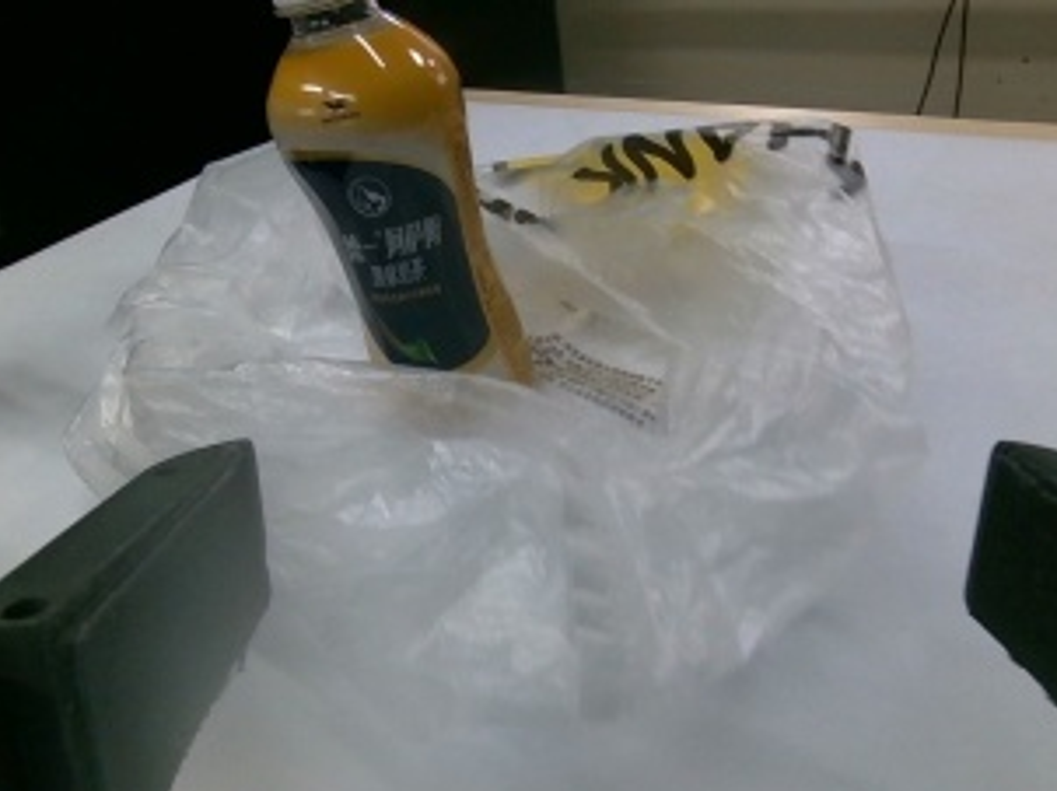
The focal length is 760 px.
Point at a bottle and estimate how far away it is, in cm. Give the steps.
Pixel: (400, 201)
Opposite edges: (316, 212), (469, 173)
Size in the image = √((469 - 316)² + (212 - 173)²) = 158 px
True size ≈ 4.9 cm
Distance = focal length · true size / size in the image = 760 · 4.9 / 158 = 23.6 cm
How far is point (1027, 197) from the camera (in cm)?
35.1
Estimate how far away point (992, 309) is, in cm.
29.3
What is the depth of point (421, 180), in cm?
22.7
